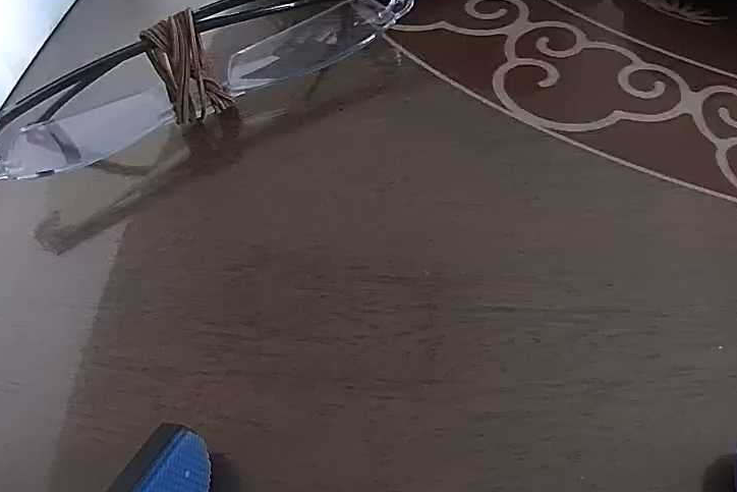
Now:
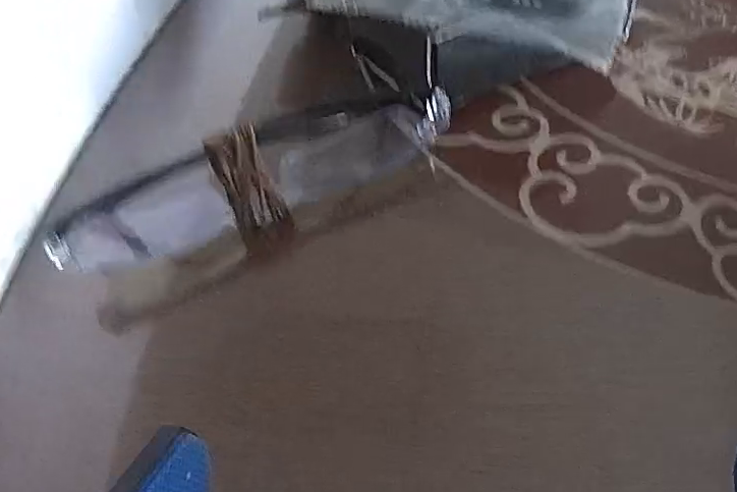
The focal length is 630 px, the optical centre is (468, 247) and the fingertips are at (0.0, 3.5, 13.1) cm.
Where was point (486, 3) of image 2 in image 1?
out of view
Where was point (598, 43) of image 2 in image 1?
out of view
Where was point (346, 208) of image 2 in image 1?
[302, 105]
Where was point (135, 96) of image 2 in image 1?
[92, 10]
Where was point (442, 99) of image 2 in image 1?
out of view
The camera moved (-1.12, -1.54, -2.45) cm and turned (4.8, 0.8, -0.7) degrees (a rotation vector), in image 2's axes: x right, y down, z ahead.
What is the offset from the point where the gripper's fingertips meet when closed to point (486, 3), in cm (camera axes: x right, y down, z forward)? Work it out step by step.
Match in image 1: out of view, so can't triangulate
Depth by eye ~ 19.4 cm
Right of the camera ~ 0.6 cm
Down from the camera ~ -7.9 cm
Offset = (right, down, depth) - fingertips = (0.6, -7.9, 19.4) - (0.0, 3.5, 13.1) = (0.6, -11.4, 6.3) cm
Between the fingers? no
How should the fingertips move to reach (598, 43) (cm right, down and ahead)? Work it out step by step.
Match in image 1: out of view, so can't triangulate
Depth by eye ~ 18.2 cm
Right of the camera ~ 3.9 cm
Down from the camera ~ -6.2 cm
Offset = (right, down, depth) - fingertips = (3.9, -6.2, 18.2) - (0.0, 3.5, 13.1) = (3.9, -9.7, 5.1) cm
Between the fingers? no
